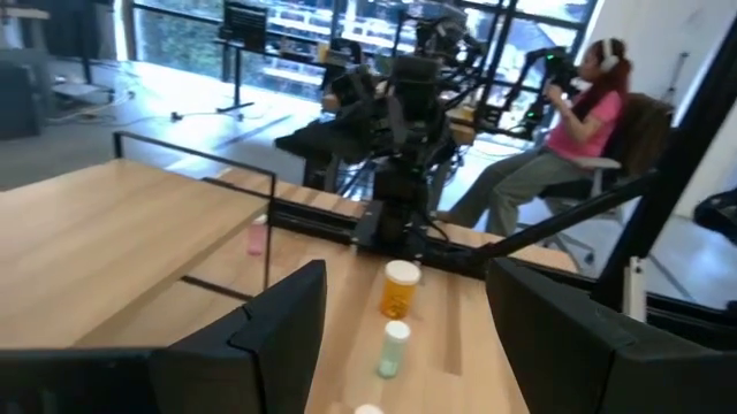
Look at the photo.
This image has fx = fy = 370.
What is the forward (approach-axis) distance from the jaw tips to the white cap at pixel [403, 271]? Answer in a sentence. In the gripper's forward direction, the gap from the tips to the white cap at pixel [403, 271] measures 333 mm.
